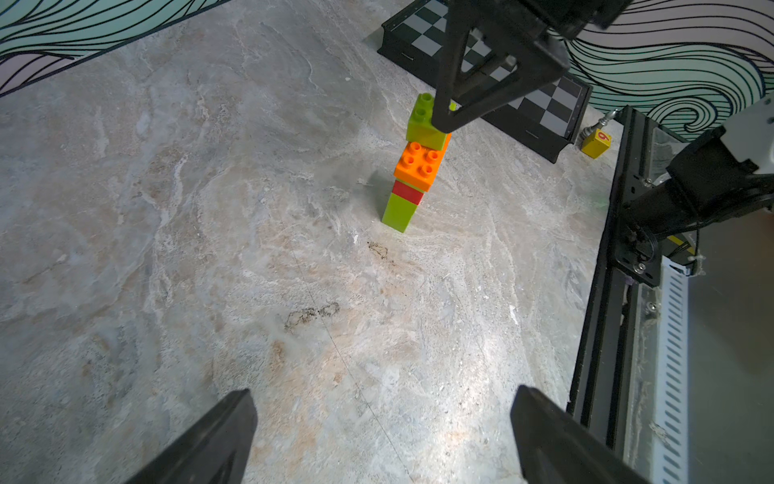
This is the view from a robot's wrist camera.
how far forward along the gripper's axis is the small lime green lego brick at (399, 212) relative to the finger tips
23 cm
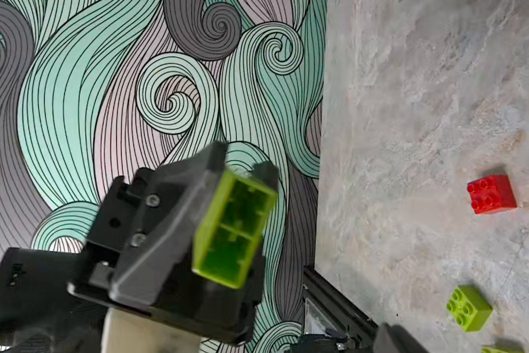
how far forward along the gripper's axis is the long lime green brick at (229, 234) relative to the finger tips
4 cm
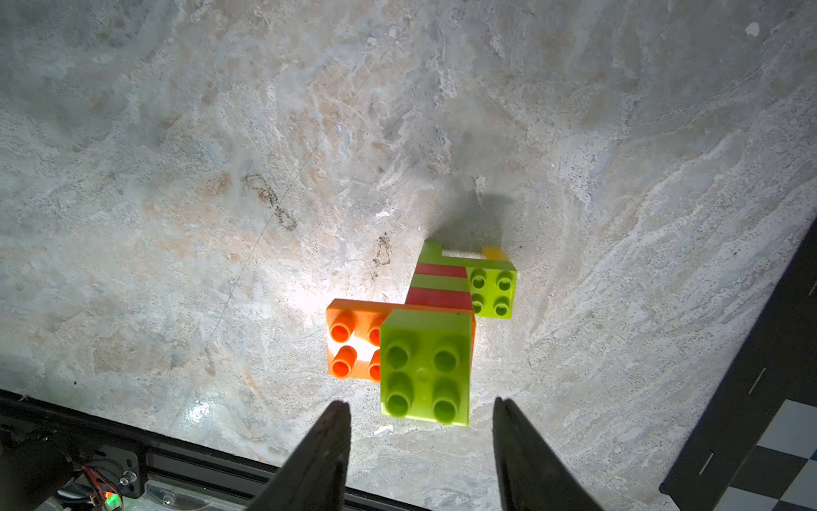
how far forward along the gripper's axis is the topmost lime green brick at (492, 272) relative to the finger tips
10 cm
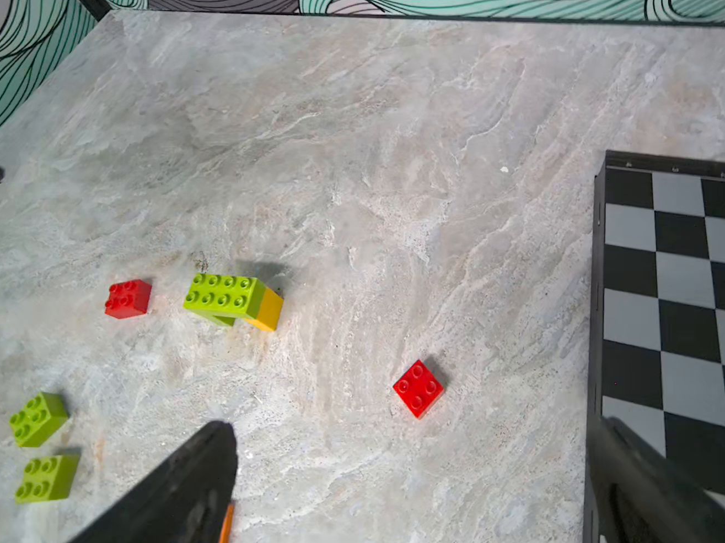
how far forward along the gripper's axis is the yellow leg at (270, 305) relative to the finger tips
23 cm
